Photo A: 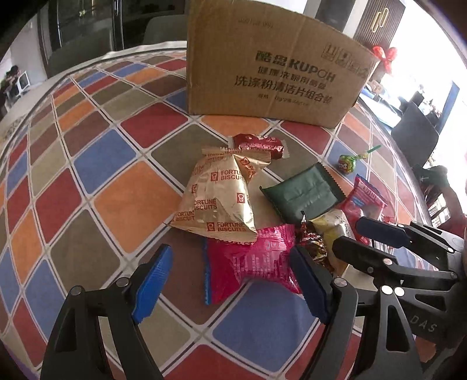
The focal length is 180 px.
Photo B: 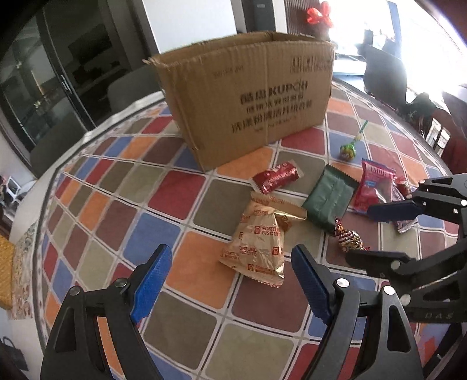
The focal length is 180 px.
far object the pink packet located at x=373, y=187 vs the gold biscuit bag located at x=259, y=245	The pink packet
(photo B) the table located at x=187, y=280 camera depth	6.5 in
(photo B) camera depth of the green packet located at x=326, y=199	7.1 in
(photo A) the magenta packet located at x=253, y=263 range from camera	4.1 in
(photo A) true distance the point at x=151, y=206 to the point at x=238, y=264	3.4 in
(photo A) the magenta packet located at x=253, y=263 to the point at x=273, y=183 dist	3.6 in
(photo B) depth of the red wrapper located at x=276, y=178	7.7 in
